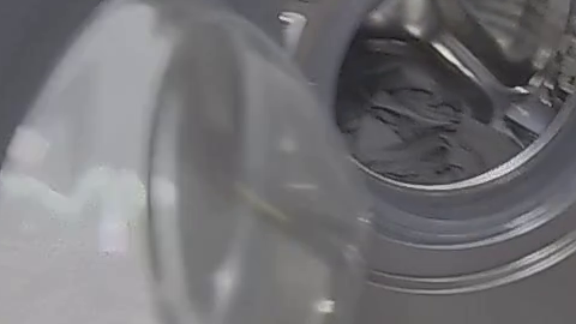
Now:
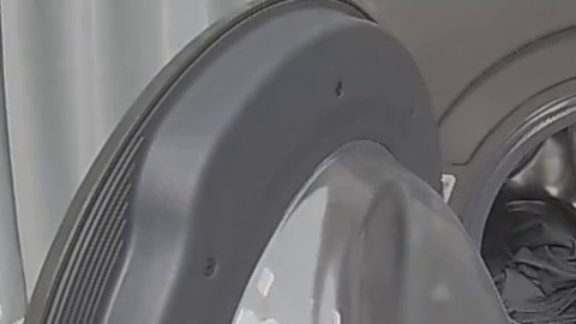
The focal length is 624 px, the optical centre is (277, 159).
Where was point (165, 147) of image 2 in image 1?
out of view
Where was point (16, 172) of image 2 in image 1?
out of view
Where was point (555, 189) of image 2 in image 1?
[416, 28]
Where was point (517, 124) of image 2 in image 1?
out of view
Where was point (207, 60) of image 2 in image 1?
out of view
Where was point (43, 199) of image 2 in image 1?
out of view
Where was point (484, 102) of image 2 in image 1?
out of view
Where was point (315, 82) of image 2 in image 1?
out of view
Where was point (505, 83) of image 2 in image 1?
out of view
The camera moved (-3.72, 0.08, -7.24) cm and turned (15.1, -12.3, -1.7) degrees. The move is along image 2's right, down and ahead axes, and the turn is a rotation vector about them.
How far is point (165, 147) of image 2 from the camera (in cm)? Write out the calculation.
Same point in image 1: out of view, so can't triangulate
Depth: about 24.1 cm
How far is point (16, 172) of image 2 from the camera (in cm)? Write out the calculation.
Same point in image 1: out of view, so can't triangulate
Depth: about 117.1 cm
